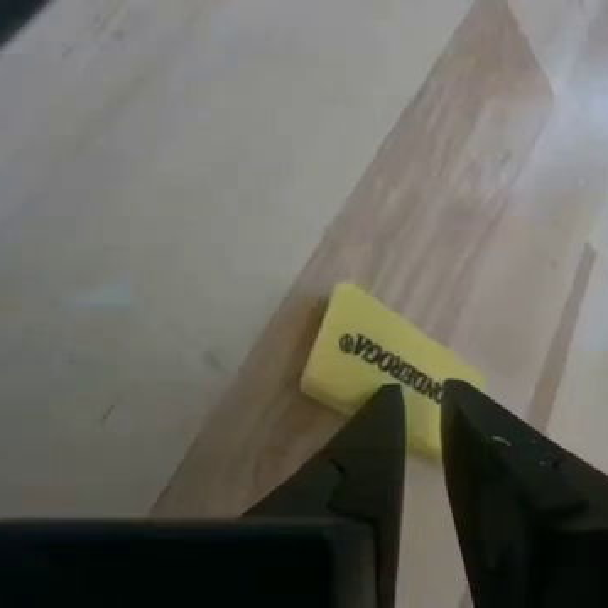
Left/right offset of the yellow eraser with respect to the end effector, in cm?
left: 1.0cm
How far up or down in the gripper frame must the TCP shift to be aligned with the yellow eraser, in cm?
up: 0.7cm
